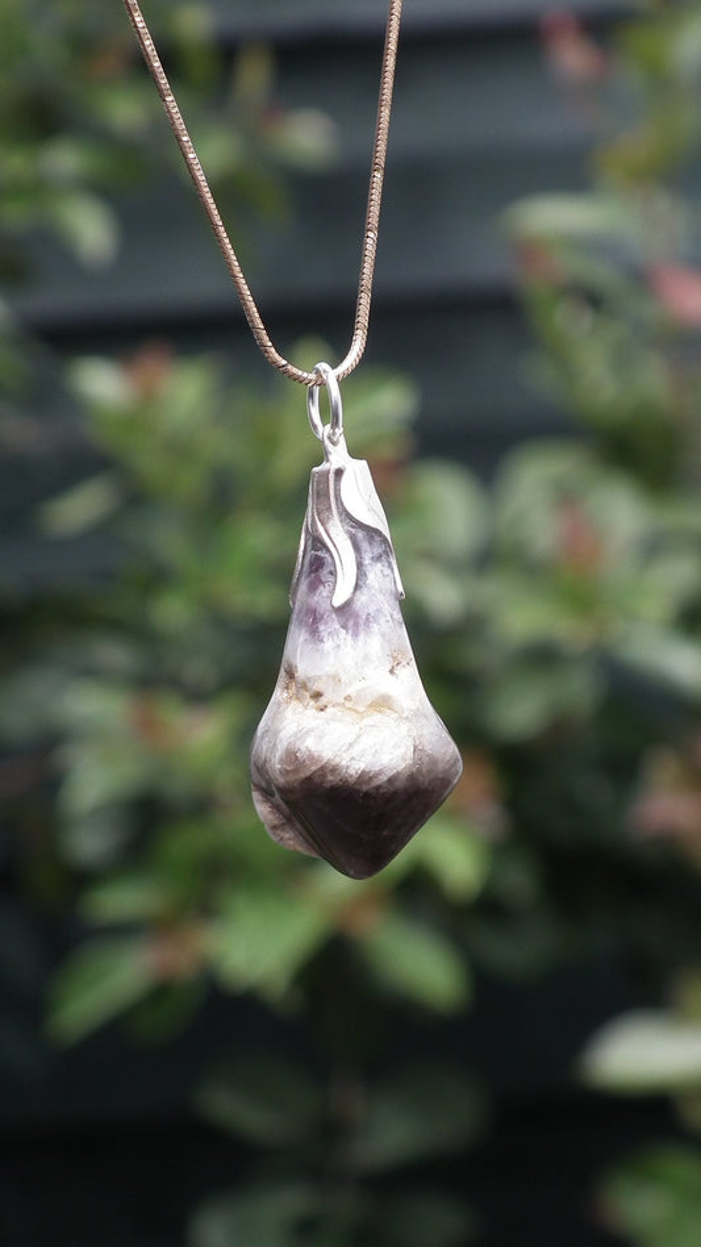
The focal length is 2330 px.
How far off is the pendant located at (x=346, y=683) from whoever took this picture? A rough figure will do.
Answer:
220 millimeters
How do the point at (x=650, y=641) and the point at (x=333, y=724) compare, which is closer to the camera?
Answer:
the point at (x=333, y=724)
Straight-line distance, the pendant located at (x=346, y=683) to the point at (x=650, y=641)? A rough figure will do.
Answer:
120 millimeters
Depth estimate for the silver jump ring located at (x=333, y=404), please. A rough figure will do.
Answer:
225 millimeters
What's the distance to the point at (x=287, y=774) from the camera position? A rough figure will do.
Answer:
217 millimeters
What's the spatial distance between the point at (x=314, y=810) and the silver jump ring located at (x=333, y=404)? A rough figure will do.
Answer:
39 millimeters
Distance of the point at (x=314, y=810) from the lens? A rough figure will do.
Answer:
218 millimeters
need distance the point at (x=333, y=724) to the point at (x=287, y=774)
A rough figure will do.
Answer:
6 millimeters
